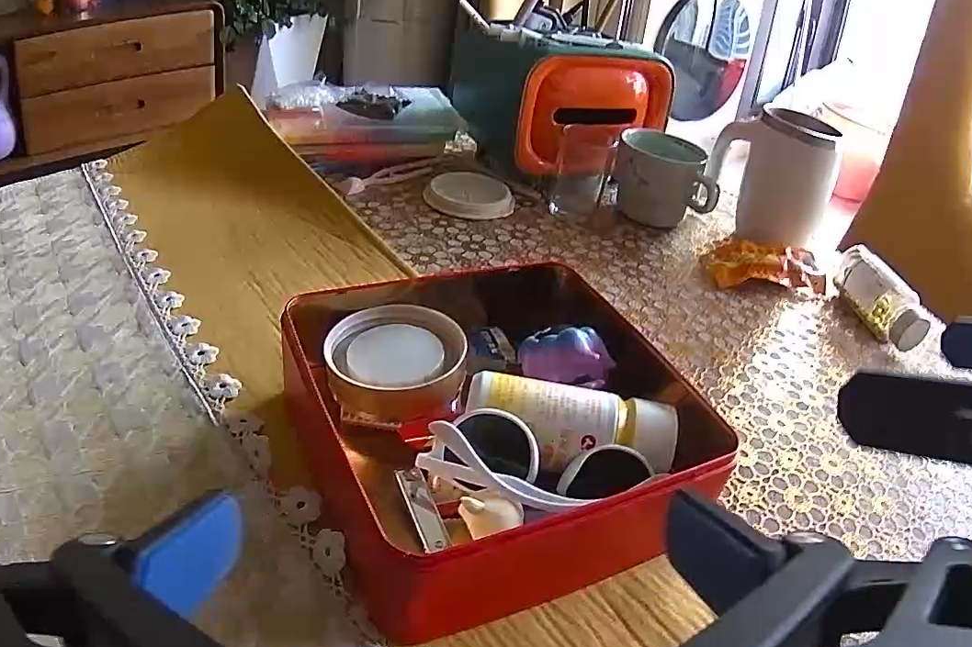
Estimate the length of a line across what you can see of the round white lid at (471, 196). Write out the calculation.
Real span ≈ 8.2 cm
Edges: (423, 196), (512, 196)
Span in pixels = 512 - 423 = 89 px
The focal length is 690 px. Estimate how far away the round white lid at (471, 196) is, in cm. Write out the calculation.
Depth = focal length × real span / span in pixels = 690 × 8.2 / 89 = 63.6 cm
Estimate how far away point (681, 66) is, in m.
1.96
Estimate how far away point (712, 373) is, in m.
0.46
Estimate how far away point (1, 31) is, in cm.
127.3
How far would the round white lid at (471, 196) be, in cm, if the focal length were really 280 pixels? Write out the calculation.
Depth = focal length × real span / span in pixels = 280 × 8.2 / 89 = 25.8 cm
